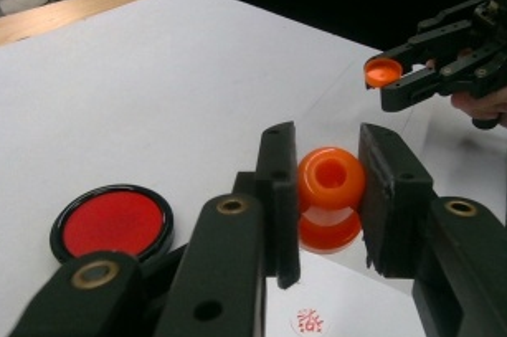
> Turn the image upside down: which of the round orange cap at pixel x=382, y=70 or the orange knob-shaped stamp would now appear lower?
the round orange cap
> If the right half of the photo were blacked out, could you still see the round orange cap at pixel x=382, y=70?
no
